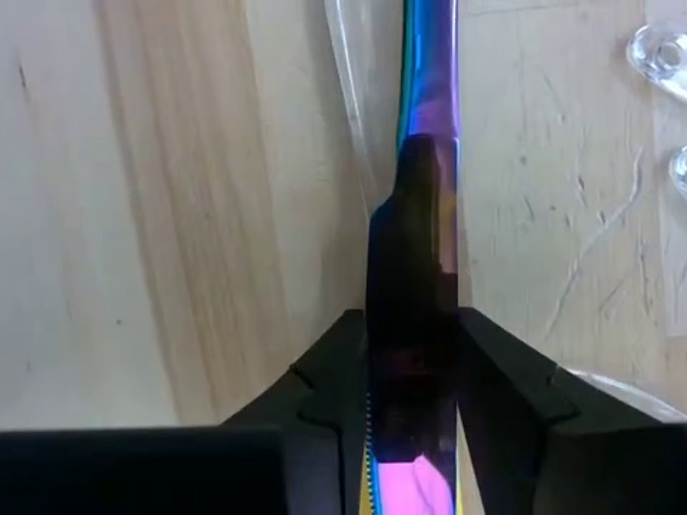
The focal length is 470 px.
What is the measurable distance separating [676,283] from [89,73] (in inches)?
5.01

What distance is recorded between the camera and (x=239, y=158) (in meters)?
0.095

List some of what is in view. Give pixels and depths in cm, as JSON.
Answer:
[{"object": "iridescent knife", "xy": [422, 215], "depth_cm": 9.2}]

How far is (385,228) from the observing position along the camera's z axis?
9.3 centimetres

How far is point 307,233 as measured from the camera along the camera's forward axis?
0.096 m

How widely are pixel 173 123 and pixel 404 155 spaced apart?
46 mm

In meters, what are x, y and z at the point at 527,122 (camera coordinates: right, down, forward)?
(0.037, -0.027, 0.091)

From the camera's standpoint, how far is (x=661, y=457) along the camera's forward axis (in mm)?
38

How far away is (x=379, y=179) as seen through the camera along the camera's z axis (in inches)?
3.67

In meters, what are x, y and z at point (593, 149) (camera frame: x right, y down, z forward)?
(0.051, -0.022, 0.091)

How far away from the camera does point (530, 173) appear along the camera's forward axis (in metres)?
0.092

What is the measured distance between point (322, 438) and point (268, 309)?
47 mm

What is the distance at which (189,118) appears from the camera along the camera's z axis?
9.4cm

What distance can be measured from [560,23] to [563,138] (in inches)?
0.88

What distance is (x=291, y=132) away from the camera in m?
0.094
